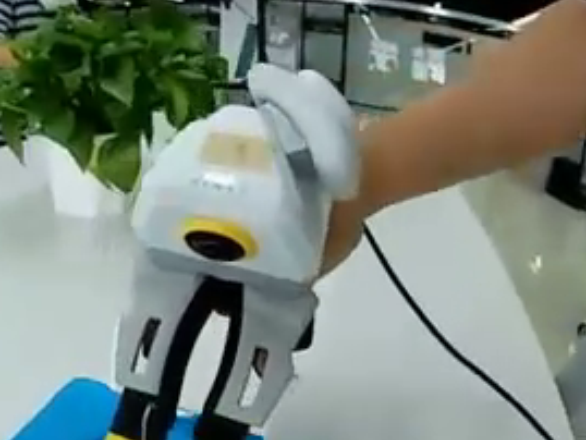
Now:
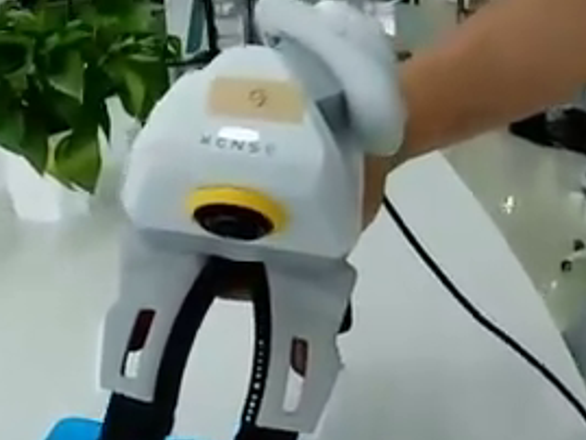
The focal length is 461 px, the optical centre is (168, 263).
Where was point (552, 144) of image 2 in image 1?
[585, 209]
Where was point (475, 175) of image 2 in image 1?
[504, 233]
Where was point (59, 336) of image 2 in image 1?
[80, 318]
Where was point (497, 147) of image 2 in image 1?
[531, 207]
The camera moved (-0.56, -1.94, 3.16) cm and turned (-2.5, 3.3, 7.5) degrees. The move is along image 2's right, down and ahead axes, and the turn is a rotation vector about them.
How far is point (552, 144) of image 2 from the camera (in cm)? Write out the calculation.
Same point in image 1: (585, 209)
Lens distortion: too large to triangulate
Estimated depth ≈ 364.8 cm
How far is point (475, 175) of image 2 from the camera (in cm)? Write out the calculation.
Same point in image 1: (504, 233)
Lens distortion: too large to triangulate
Estimated depth ≈ 309.6 cm
